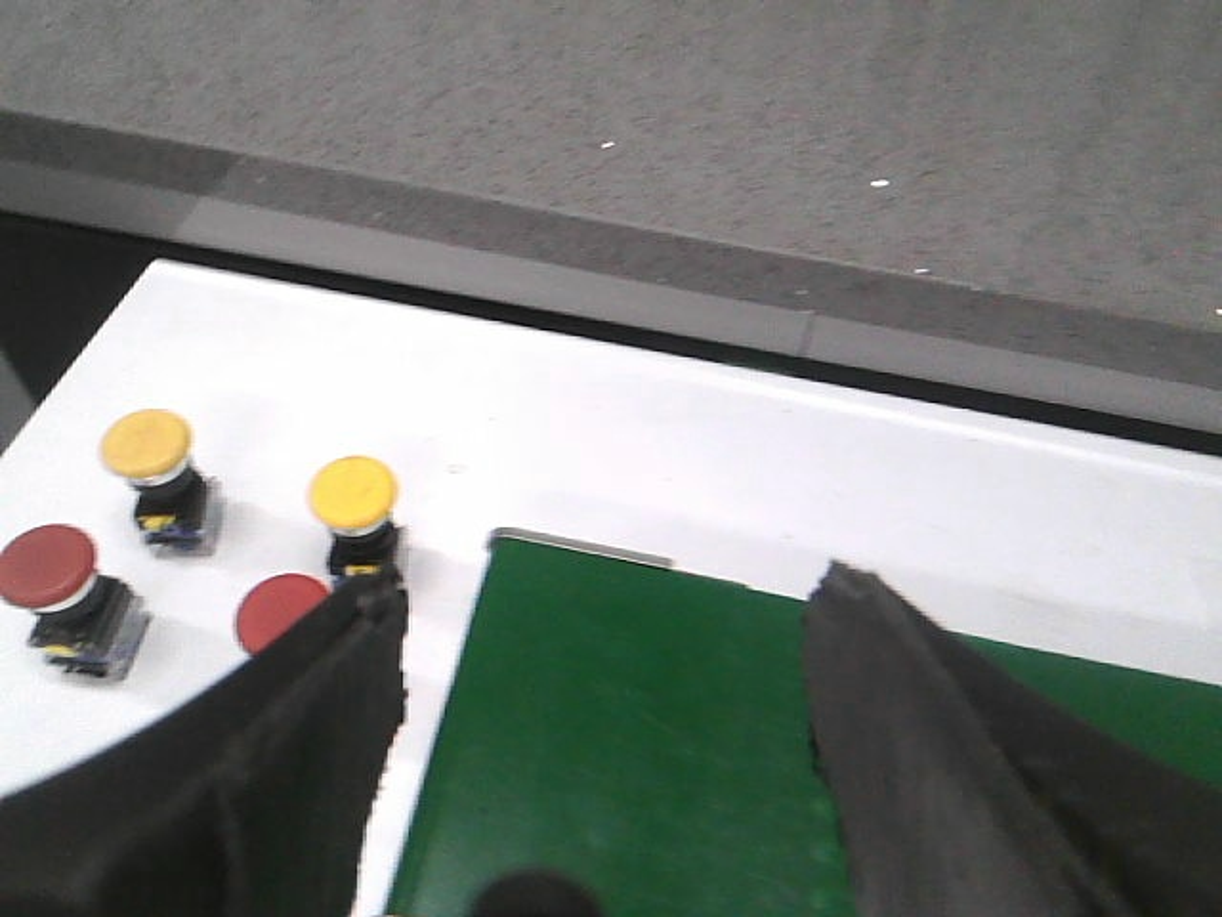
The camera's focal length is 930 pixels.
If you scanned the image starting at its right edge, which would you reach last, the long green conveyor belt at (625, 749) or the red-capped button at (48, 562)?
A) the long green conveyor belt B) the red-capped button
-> B) the red-capped button
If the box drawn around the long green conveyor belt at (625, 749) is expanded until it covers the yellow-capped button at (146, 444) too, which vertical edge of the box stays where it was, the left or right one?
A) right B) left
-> A) right
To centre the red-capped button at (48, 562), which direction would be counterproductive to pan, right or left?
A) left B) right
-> B) right
